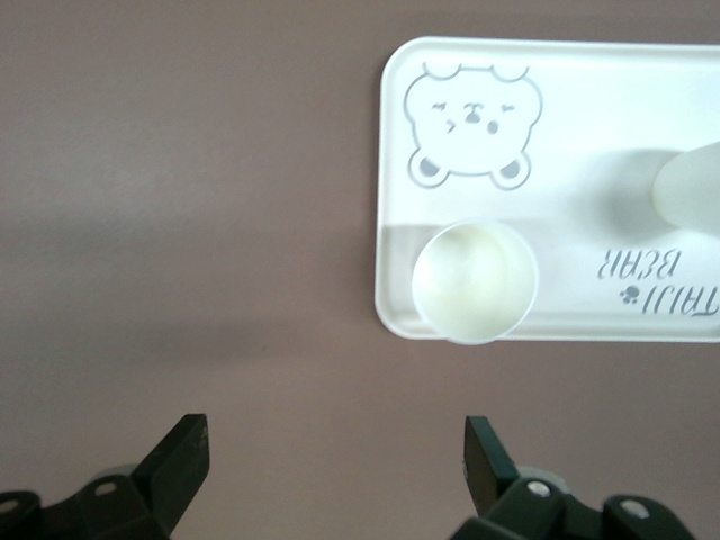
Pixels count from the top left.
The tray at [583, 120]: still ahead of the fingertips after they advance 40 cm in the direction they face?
no
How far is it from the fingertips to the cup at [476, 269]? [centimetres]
The Euclidean distance from the gripper fingertips to the cup at [476, 269] is 21.8 cm.
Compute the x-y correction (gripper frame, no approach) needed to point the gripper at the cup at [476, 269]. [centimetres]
The in-plane displacement from the gripper axis to the cup at [476, 269] amounts to 9.9 cm right and 5.0 cm up.
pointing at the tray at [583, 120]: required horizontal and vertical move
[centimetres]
The planar move that aligns the end effector with the tray at [583, 120] is 17.6 cm right and 16.4 cm up.
